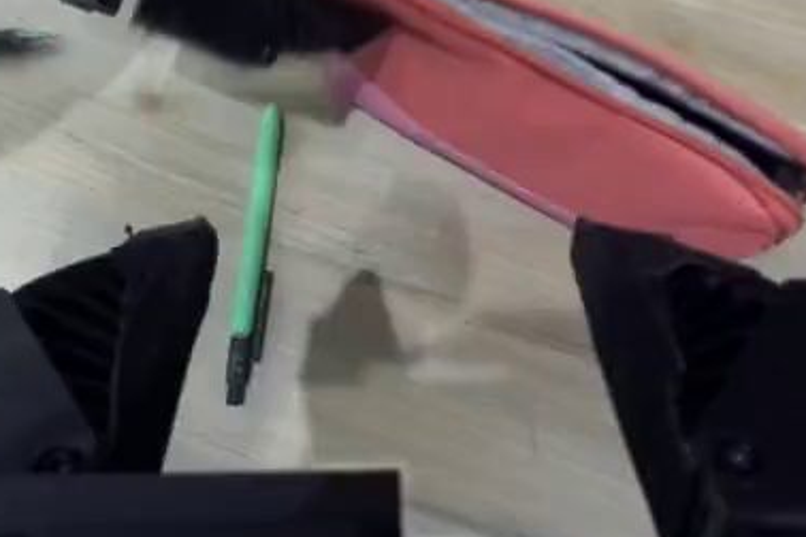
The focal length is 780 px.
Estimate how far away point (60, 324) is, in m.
0.143
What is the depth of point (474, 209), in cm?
38.0
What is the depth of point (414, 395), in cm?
36.6
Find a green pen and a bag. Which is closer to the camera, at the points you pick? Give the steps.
Green pen: pixel (254, 278), depth: about 37.3 cm
Bag: pixel (595, 128), depth: about 30.5 cm
Depths: 30.5 < 37.3
Closer to the camera: bag
